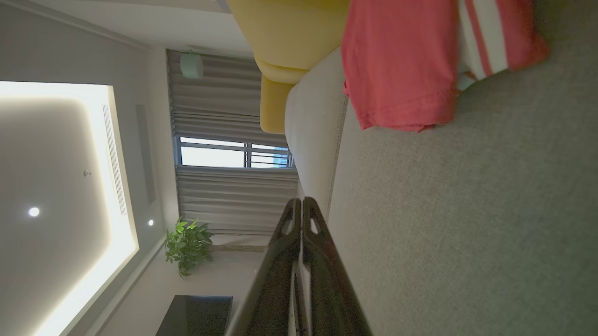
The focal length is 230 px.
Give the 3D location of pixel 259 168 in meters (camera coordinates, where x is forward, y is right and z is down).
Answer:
(3.981, -0.689, -0.302)

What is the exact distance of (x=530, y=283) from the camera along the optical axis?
10.2 centimetres

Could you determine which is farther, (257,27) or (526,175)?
(257,27)

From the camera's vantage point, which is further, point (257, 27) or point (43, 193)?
point (43, 193)

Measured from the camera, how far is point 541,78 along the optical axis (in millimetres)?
101

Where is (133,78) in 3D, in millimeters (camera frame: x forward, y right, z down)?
(2946, -2177, -1419)

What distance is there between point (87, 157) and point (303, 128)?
9.532ft

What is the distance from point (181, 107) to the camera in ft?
11.463

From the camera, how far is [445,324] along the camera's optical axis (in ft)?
0.478

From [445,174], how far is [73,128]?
3.345 m

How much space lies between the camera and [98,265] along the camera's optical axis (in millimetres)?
2775

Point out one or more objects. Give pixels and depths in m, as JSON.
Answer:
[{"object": "garment", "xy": [402, 61], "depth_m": 0.159}]

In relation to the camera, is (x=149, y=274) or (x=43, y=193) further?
(x=149, y=274)

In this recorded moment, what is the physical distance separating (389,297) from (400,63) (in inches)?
7.56

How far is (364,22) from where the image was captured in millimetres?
191

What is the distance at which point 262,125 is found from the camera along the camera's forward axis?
2811 millimetres

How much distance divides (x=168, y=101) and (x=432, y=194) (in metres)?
4.002

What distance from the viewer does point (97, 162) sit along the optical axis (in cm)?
270.3
